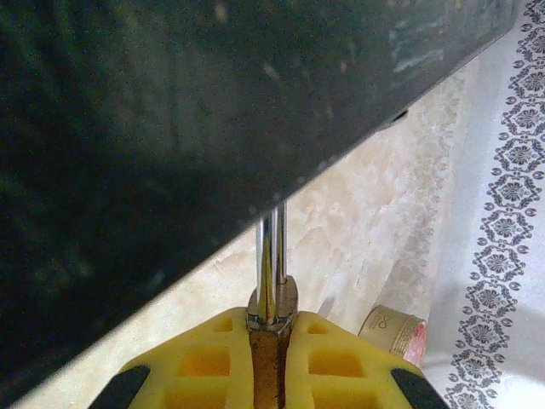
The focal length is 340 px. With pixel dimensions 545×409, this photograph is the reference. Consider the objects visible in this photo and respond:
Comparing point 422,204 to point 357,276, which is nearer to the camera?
point 357,276

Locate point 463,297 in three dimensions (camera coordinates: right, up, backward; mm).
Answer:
(338, -155, -571)

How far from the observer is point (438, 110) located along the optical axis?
37.7 centimetres

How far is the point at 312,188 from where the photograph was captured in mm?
196

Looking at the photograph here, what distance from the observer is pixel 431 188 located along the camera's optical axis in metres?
0.409

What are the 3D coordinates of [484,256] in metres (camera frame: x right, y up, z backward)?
(0.365, -0.083, -0.557)

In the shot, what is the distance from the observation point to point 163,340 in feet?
0.427

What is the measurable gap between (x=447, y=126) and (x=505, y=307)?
325 millimetres

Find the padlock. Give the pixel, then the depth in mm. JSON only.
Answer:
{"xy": [272, 308], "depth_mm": 80}

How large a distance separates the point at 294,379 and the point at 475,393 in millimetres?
656

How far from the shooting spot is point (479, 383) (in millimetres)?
546

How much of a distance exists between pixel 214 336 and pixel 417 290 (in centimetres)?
43.6

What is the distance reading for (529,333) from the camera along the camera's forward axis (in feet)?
1.683

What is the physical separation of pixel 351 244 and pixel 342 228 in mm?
24

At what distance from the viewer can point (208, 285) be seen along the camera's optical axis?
0.144 meters

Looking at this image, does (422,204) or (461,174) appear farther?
(461,174)

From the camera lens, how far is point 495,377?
21.03 inches

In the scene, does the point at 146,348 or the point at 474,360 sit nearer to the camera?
the point at 146,348
